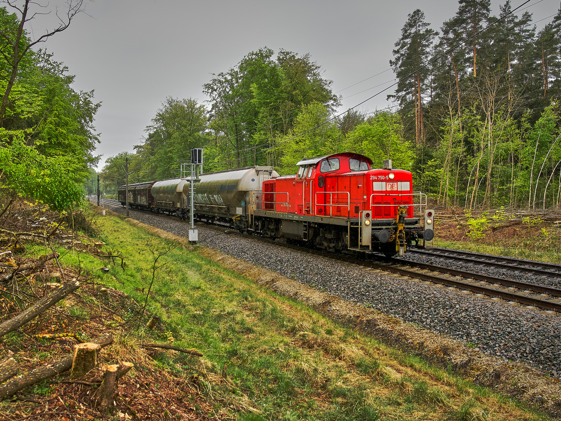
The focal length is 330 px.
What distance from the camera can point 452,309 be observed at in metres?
7.26

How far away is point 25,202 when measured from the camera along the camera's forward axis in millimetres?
8985

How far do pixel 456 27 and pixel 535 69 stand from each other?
26.2 feet

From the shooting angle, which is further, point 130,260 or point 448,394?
point 130,260

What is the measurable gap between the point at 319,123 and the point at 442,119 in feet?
32.0

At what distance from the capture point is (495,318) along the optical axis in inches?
263

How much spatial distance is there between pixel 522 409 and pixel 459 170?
31925 millimetres

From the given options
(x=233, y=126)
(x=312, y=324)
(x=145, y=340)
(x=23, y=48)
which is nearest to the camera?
(x=145, y=340)

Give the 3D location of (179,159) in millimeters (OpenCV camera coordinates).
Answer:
(-15700, -7985, 51383)

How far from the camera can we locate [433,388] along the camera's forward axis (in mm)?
4656

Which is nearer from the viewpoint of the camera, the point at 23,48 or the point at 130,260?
the point at 130,260

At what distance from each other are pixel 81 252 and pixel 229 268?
527cm

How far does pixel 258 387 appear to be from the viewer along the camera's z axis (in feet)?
14.3

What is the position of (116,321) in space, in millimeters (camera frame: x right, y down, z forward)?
(-2346, 1582, 4698)

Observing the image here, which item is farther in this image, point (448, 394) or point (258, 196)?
point (258, 196)

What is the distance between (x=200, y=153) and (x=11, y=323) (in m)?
15.1

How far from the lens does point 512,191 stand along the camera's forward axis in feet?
86.9

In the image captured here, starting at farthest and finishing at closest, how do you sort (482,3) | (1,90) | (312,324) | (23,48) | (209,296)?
(482,3)
(23,48)
(1,90)
(209,296)
(312,324)

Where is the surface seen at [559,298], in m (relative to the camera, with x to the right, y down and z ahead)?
(6.62, 2.08, 7.98)

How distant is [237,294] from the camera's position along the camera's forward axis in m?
8.71

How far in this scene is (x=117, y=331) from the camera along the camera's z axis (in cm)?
419

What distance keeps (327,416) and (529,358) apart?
3767 mm

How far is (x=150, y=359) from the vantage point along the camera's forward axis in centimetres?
396
